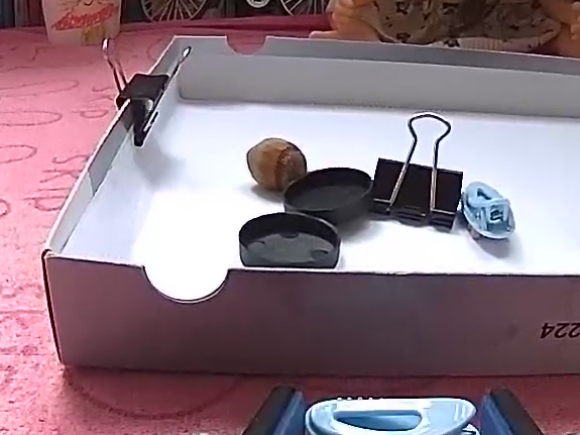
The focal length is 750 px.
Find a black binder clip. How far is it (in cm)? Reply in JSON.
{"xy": [411, 192], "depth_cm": 27.9}
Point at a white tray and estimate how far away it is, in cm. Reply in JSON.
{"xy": [147, 283], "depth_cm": 17.5}
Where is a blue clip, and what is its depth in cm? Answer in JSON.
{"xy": [388, 433], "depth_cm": 16.0}
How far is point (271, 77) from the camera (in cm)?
38.2
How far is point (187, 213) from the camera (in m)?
0.265
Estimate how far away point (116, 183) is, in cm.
24.4
